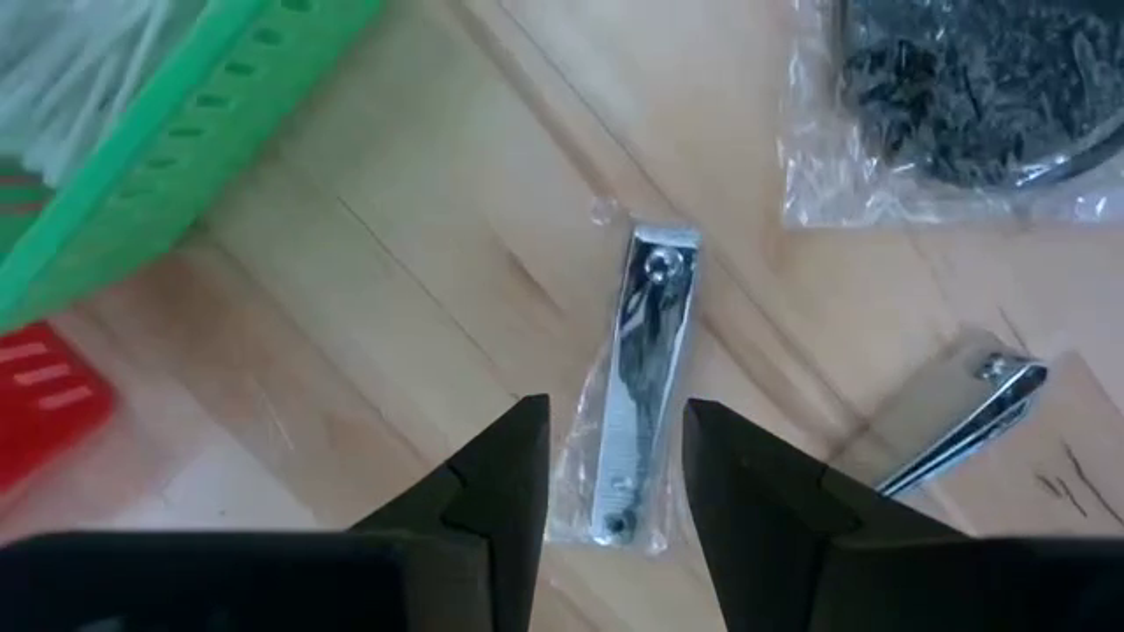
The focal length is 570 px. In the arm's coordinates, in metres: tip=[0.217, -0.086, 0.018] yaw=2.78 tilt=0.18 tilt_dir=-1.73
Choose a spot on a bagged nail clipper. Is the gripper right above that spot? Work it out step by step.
Bagged nail clipper: pixel (636, 380)
Going straight down, the gripper lands at: (609, 374)
Error right in the picture: about 0.006 m
Error up in the picture: about -0.001 m
Picture right, in the arm's axes = (cos(yaw), sin(yaw)) = (cos(2.78), sin(2.78)) = (-0.935, 0.354)
Picture up, in the arm's axes = (-sin(yaw), cos(yaw)) = (-0.354, -0.935)
Move = error right * picture right + error up * picture up = 0.006 * (-0.935, 0.354) + (-0.001) * (-0.354, -0.935) = (-0.005, 0.003) m
New position = tip + move = (0.217, -0.086) + (-0.005, 0.003) = (0.212, -0.083) m
Distance to move = sqrt((-0.005)^2 + 0.003^2) = 0.006 m
Lined up (within 0.02 m)? 0.006 < 0.02, so yes
